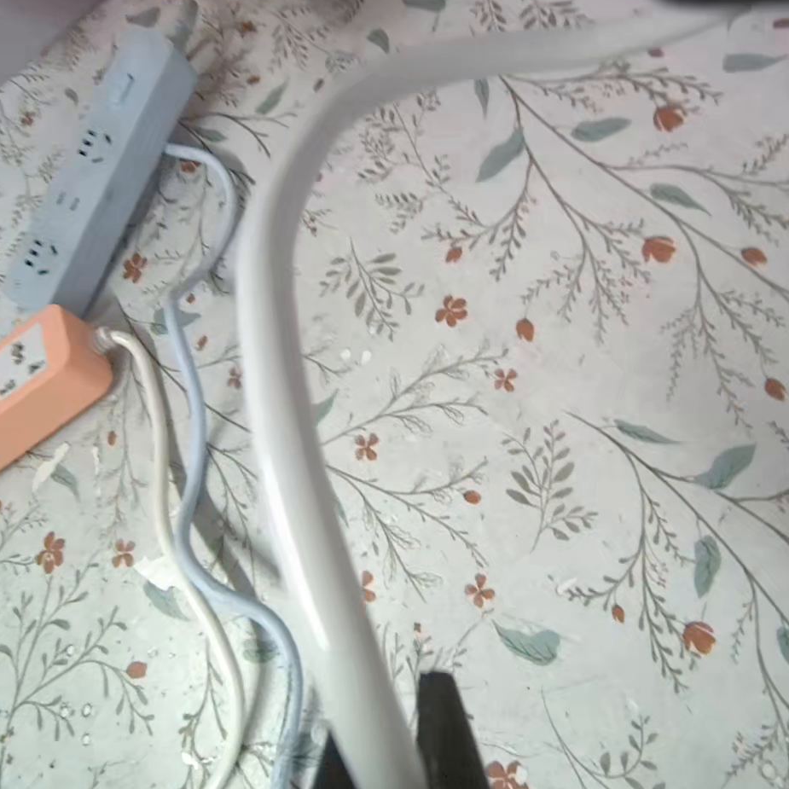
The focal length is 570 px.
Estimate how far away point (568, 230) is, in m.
0.300
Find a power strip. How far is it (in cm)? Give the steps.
Position in the image: (79, 220)
Endpoints: (38, 309), (167, 40)
Size in the image = √((167 − 38)² + (309 − 40)²) = 298 px
Physical size ≈ 16.9 cm
Distance = focal length × physical size ÷ size in the image = 570 × 16.9 ÷ 298 = 32.3 cm
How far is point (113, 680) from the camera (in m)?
0.284
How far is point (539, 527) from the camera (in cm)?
25.8
